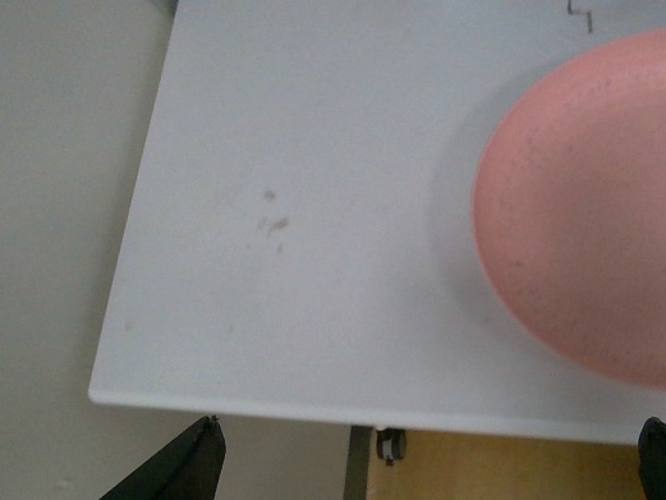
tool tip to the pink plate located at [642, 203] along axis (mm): 229
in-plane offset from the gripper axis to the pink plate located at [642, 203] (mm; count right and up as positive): (159, -29)
